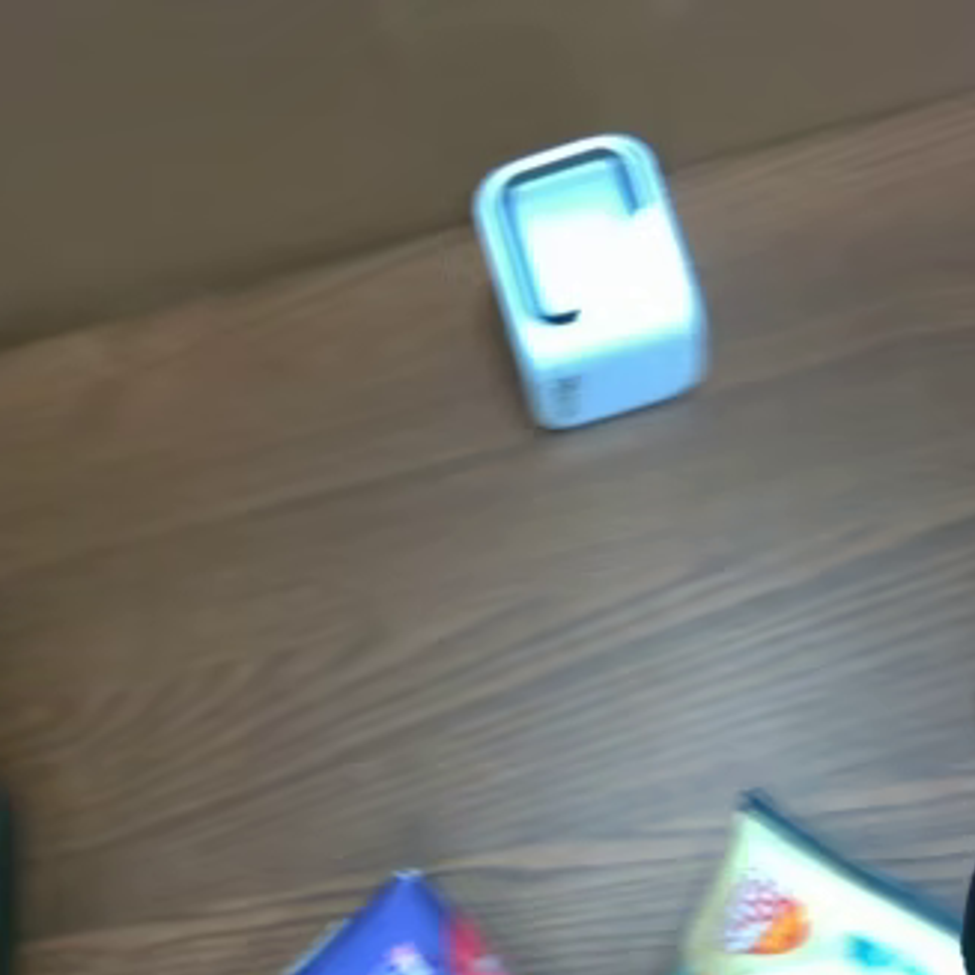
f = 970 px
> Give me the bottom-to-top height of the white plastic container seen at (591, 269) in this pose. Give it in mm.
about 90 mm
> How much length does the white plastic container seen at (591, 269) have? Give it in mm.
about 137 mm
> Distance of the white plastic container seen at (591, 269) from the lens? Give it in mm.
about 486 mm
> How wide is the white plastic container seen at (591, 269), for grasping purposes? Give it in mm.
about 96 mm
